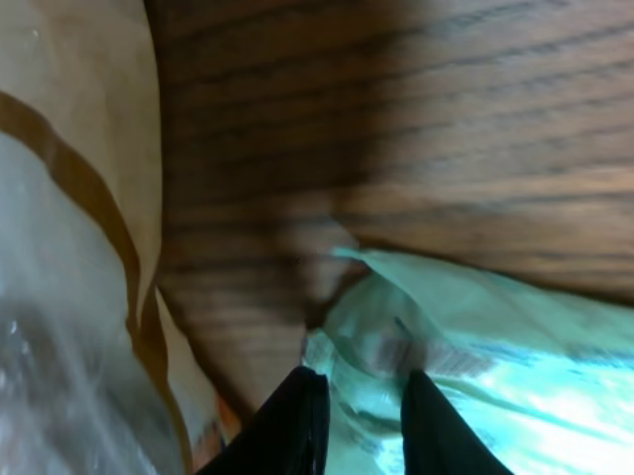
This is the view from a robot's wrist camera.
### how far away is the spot at pixel (270, 252) from the camera in this shot
[cm] Roughly is fine.
10 cm

### Is the spot at pixel (260, 333) located more distant from the camera compared to the spot at pixel (414, 140)?
Yep

### Is the gap between the camera and the spot at pixel (98, 329) smaller than 20 cm?
Yep

### is the spot at pixel (522, 302) closer than 4.2 cm to the camera
Nope

### Work out how far the spot at pixel (353, 391) is from the camera's viewpoint. [cm] Roughly is fine.
10 cm

